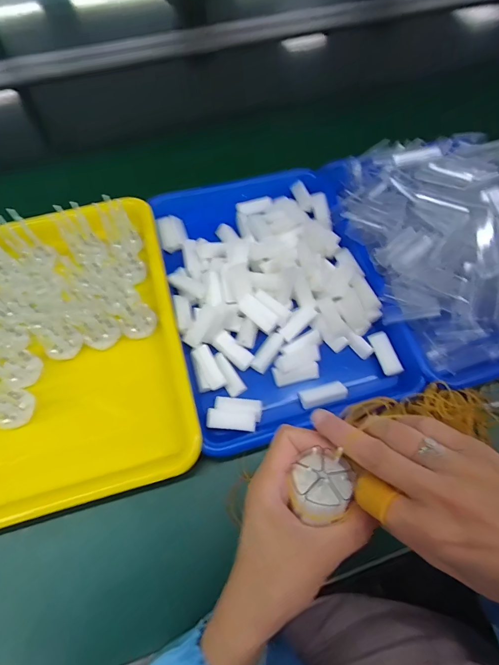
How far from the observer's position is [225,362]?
375mm

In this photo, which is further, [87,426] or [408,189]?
[408,189]

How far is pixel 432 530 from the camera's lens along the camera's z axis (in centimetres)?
19.1

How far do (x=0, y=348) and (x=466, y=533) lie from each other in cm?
42.3

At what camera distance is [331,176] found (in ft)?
1.537

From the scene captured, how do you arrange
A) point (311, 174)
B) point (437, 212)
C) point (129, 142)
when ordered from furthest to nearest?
point (129, 142), point (311, 174), point (437, 212)

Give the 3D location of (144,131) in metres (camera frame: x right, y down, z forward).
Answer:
(-0.451, -0.870, 1.492)

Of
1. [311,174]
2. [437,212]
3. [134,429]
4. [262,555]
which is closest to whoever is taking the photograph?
[262,555]

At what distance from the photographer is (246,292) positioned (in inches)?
15.79

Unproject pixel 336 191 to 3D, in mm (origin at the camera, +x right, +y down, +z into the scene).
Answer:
(116, -188, 467)

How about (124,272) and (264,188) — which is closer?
(124,272)

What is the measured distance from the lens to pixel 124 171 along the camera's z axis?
158.9cm

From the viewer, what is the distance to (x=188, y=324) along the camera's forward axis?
0.379 meters

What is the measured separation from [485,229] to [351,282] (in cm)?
14.0

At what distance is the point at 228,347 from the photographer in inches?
14.83

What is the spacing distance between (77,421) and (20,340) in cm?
11.2

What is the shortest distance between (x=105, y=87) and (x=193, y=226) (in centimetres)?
138.9

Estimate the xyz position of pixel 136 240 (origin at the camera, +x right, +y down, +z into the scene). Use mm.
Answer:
(-138, -113, 428)

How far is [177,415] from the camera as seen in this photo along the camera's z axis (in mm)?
338

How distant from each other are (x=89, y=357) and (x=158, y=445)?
126 mm

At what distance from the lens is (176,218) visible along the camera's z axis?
45.9 centimetres

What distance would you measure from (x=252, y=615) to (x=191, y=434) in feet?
0.485

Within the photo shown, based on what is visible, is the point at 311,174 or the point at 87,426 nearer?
the point at 87,426
